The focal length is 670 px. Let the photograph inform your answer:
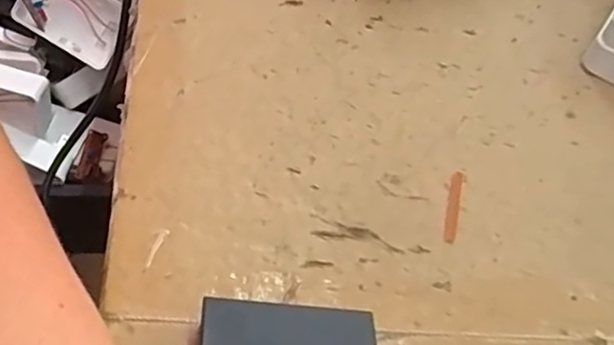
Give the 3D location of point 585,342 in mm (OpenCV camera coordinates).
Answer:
(82, 51, 227)

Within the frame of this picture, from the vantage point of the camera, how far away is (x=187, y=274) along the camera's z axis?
213 mm

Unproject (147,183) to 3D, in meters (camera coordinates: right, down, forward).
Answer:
(-0.057, 0.004, 0.233)

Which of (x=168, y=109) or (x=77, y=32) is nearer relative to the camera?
(x=168, y=109)

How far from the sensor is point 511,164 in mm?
272

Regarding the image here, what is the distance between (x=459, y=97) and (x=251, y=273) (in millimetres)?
126

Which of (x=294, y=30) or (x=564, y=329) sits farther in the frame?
(x=294, y=30)

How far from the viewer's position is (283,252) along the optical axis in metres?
0.227

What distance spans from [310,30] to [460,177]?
9.6cm

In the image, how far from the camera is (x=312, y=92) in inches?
10.91

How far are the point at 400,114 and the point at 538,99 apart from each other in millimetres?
61

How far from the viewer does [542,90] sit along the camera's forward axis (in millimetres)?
301

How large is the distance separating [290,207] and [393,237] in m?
0.036

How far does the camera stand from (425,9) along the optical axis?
0.327 metres

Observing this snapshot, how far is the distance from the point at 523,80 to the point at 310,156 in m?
0.108

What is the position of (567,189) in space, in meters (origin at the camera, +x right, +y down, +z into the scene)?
(0.092, 0.005, 0.267)

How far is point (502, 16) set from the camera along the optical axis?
331 millimetres

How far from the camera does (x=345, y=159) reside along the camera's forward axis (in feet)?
0.846

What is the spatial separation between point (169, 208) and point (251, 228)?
29 mm

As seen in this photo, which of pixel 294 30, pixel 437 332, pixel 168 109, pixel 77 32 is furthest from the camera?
pixel 77 32

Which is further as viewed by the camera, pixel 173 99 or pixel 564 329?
pixel 173 99

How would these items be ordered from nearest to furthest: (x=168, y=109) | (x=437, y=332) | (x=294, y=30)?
1. (x=437, y=332)
2. (x=168, y=109)
3. (x=294, y=30)

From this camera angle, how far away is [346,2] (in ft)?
1.056
